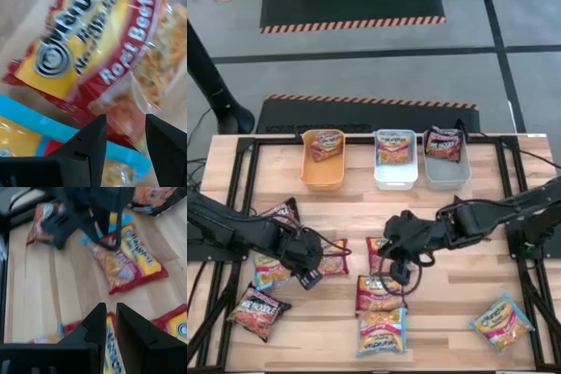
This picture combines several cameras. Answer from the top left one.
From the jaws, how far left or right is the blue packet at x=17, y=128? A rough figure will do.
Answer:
Left 0.07 metres
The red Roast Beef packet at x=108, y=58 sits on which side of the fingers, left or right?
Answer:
Left
